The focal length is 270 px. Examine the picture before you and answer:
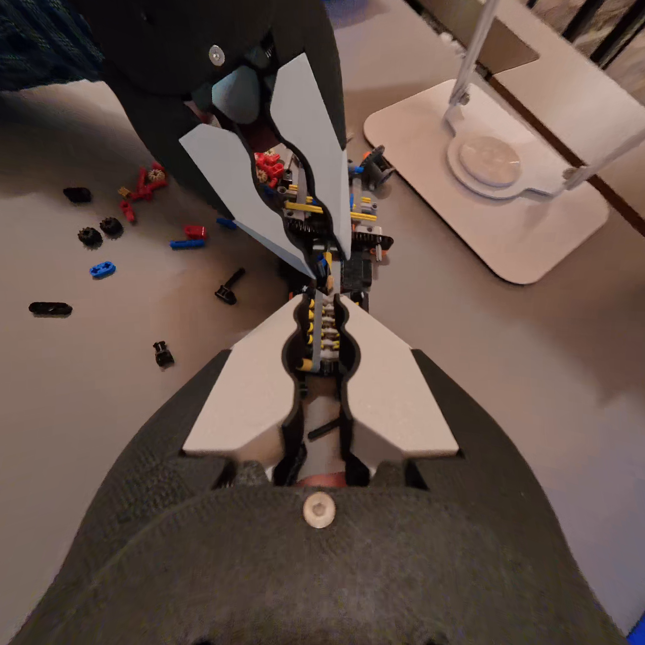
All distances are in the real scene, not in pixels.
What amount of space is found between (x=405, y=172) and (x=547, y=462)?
0.264m

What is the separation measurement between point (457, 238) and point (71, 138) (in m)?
0.346

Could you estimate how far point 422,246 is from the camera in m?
0.238

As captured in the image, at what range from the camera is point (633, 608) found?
0.168 meters

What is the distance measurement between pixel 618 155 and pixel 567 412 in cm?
20.3

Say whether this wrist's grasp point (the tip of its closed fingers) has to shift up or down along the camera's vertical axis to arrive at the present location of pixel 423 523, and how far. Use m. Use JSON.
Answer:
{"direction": "down", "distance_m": 0.050}

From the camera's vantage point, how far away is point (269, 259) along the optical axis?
0.217 m

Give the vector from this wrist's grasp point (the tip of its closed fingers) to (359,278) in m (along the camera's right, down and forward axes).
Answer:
(0.028, -0.019, 0.056)

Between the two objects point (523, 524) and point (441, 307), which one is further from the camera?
point (441, 307)

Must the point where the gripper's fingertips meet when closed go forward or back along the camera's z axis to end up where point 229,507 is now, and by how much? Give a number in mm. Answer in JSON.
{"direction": "back", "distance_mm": 103}

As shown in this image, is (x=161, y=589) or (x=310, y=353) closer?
(x=161, y=589)

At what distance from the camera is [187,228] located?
0.209 metres

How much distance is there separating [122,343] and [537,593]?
0.222 m

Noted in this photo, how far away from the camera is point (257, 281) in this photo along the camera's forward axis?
210 mm

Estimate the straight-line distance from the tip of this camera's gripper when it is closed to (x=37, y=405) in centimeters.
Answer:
18.8

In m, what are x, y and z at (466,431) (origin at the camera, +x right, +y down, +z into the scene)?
(0.036, 0.027, 0.068)

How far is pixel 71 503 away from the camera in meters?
0.153

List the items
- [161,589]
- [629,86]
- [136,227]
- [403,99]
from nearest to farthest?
1. [161,589]
2. [136,227]
3. [403,99]
4. [629,86]

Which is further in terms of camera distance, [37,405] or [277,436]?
[37,405]

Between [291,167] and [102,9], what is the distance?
0.163 metres

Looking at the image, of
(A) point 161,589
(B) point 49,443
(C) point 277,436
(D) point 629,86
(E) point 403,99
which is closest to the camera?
(A) point 161,589

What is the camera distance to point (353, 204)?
0.751 feet

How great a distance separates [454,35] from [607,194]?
275mm

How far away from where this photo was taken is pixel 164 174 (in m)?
0.226

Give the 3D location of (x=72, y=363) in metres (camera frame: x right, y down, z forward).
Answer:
(-0.163, 0.027, 0.176)

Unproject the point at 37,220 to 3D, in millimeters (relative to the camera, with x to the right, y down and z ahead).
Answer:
(-215, -77, 204)

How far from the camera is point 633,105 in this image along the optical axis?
341 mm
